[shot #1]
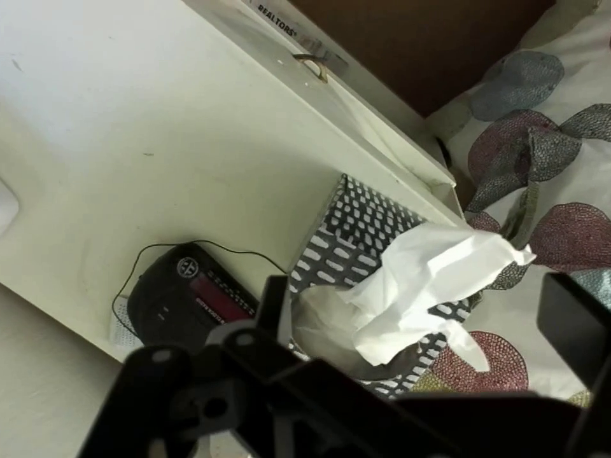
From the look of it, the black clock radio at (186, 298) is 17in from the camera.
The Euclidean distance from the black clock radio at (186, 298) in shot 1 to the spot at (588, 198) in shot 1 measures 19in.
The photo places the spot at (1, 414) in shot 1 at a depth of 19in.
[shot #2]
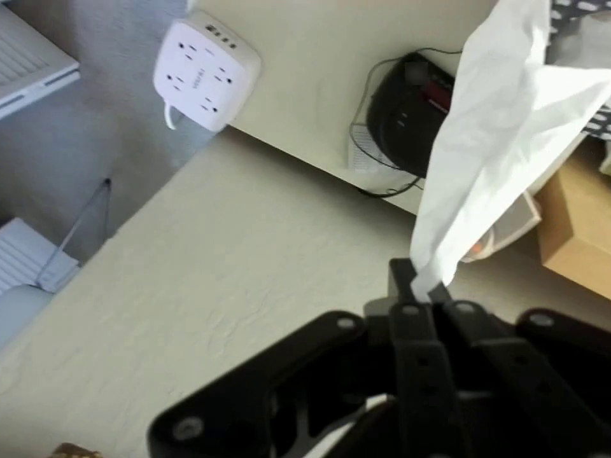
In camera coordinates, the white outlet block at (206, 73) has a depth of 21in.
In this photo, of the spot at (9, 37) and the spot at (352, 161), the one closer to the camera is the spot at (352, 161).
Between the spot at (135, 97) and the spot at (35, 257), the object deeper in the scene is the spot at (35, 257).
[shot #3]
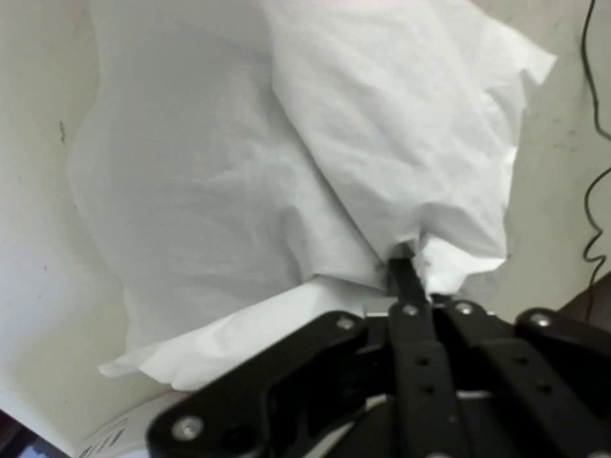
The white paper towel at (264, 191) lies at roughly 7in from the camera.
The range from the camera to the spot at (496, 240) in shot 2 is 21in.
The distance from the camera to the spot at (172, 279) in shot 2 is 20in.
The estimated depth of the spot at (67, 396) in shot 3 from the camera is 11in.
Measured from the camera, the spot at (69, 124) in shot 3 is 9in away.
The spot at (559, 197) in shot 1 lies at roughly 23in from the camera.
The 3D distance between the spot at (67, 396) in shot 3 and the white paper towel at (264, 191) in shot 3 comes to 7in.
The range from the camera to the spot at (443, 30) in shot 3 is 6in.
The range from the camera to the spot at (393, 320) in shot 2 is 5in.
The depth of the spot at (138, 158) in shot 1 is 17in.
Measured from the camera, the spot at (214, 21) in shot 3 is 7in away.
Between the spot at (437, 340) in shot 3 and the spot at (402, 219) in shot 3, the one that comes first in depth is the spot at (437, 340) in shot 3.
